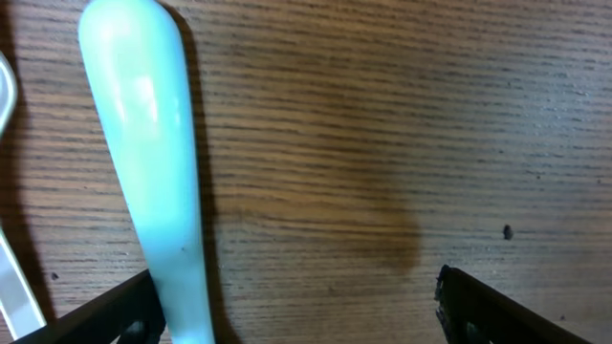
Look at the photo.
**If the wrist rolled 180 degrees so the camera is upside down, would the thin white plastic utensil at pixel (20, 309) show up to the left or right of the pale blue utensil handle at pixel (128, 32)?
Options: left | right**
right

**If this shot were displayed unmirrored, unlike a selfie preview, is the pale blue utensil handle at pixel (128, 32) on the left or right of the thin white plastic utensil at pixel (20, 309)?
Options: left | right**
right

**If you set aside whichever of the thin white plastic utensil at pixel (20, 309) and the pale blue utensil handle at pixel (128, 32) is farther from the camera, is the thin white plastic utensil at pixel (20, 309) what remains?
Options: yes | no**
no

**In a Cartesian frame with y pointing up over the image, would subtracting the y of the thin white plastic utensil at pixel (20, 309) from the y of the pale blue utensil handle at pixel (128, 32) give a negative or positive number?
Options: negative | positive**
positive

